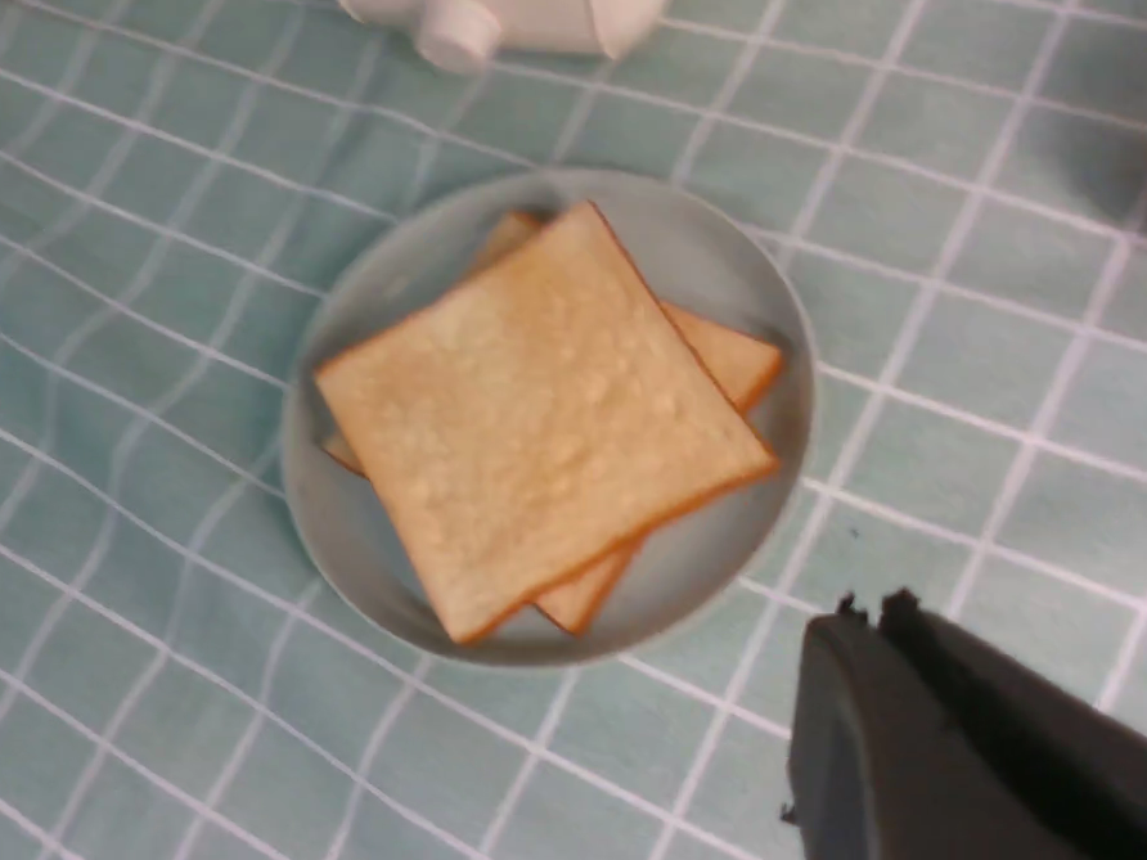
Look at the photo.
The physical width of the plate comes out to 7 inches.
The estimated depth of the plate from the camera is 17 inches.
